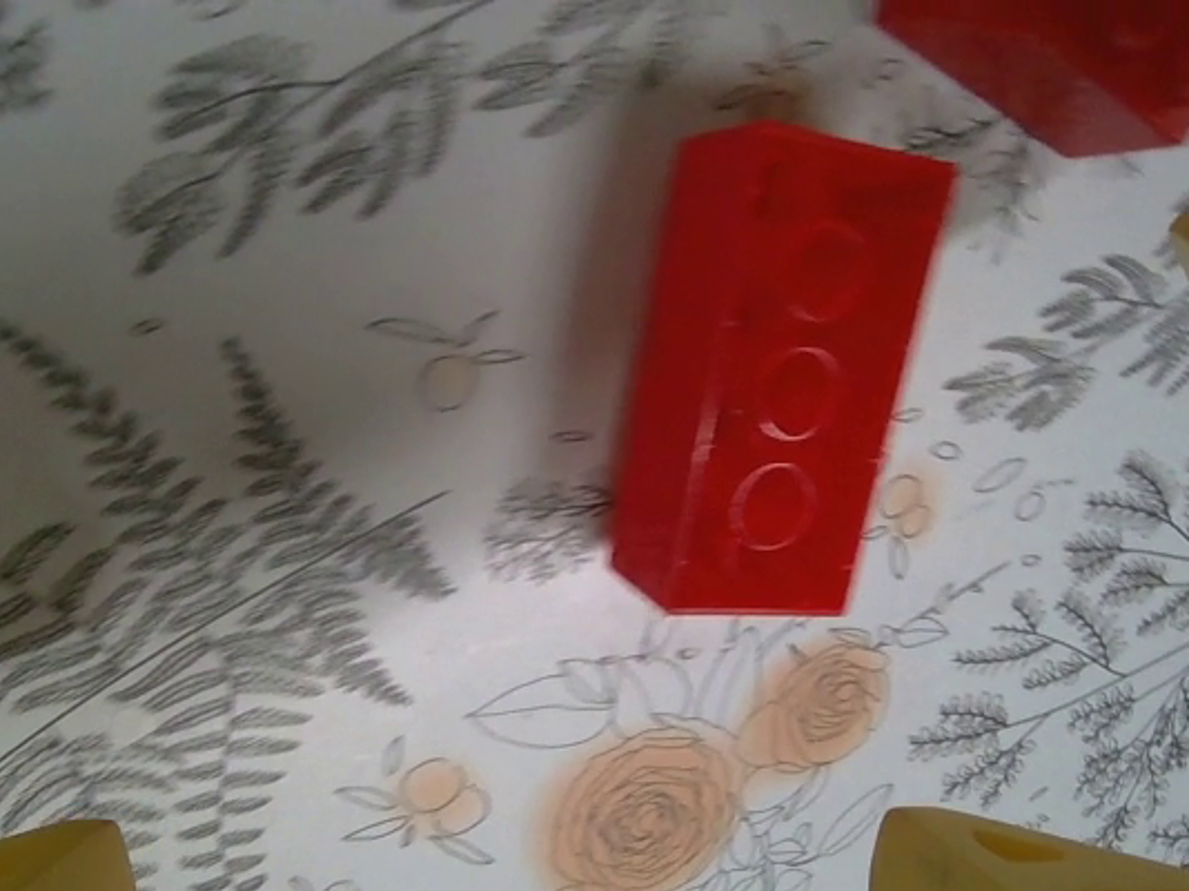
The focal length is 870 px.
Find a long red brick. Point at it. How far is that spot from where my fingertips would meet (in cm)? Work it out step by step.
Where the fingertips would meet: pixel (500, 853), depth ≈ 9.4 cm
Long red brick: pixel (778, 368), depth ≈ 11.6 cm
Forward = object depth - fingertip depth = 11.6 - 9.4 = 2.2 cm
Right of the fingertips ≈ 3.7 cm
Down from the fingertips ≈ -5.7 cm
Total distance = √(forward² + right² + down²) = √(2.2² + 3.7² + (-5.7)²) = 7.1 cm
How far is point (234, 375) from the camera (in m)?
0.116
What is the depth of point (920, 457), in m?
0.155
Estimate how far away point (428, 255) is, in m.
0.119
